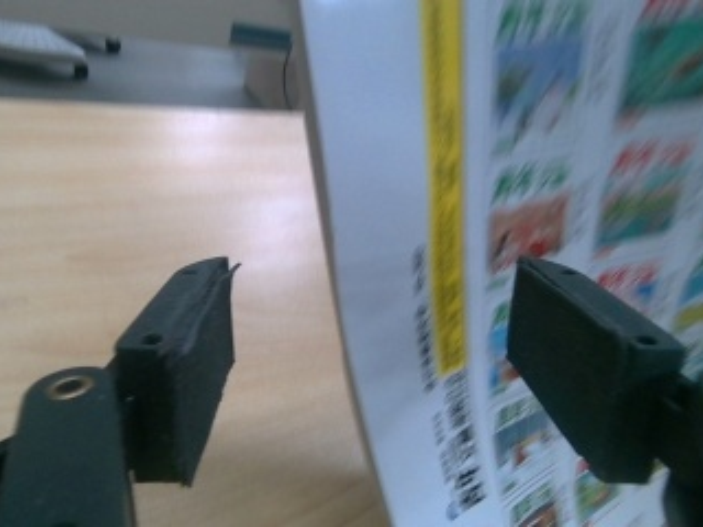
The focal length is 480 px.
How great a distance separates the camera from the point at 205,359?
8.3 centimetres

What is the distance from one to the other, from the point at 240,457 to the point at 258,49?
5.109ft

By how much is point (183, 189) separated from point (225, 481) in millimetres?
199

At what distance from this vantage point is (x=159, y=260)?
252 mm

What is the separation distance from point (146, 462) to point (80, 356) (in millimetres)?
146

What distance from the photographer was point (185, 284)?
91mm

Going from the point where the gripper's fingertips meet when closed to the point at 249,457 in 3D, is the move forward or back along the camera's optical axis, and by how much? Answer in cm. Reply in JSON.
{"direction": "forward", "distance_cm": 7.1}

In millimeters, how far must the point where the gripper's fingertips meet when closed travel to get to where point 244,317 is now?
141

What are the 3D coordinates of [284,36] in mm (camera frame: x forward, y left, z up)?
(1525, 217, 734)

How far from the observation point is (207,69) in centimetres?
203.4

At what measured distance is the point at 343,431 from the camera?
0.688ft

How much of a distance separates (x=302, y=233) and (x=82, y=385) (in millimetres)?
254

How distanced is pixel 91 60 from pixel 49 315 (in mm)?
1923

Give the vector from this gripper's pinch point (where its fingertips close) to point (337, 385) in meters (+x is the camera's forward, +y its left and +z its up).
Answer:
(0.115, 0.009, -0.051)

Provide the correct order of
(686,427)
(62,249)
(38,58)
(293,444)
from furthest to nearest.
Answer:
1. (38,58)
2. (62,249)
3. (293,444)
4. (686,427)

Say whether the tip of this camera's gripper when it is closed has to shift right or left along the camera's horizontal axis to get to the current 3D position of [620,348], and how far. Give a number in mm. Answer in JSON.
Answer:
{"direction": "right", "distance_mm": 34}

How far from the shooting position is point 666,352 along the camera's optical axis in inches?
2.57

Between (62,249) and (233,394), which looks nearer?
(233,394)

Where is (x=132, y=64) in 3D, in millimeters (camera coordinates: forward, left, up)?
(1820, 861, 784)

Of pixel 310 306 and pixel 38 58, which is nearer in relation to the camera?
pixel 310 306

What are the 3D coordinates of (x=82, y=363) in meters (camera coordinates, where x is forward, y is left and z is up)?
(0.190, 0.112, -0.042)

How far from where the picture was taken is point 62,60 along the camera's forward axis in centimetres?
155.2

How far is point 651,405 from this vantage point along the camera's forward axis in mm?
67

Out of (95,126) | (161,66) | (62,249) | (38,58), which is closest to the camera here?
(62,249)

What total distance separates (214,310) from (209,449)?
0.116 metres

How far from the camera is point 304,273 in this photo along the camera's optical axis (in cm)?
28.5

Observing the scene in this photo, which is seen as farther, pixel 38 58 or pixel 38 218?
pixel 38 58
